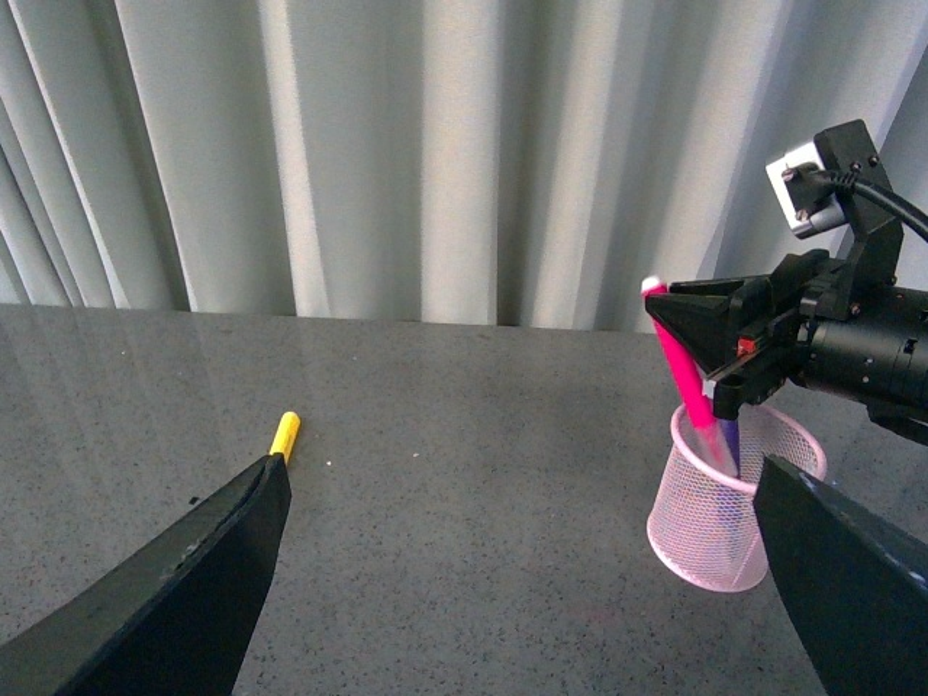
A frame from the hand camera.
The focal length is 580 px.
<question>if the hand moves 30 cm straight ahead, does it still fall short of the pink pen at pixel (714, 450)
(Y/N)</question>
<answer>N</answer>
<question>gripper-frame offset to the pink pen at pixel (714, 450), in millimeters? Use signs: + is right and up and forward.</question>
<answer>150, -164, 209</answer>
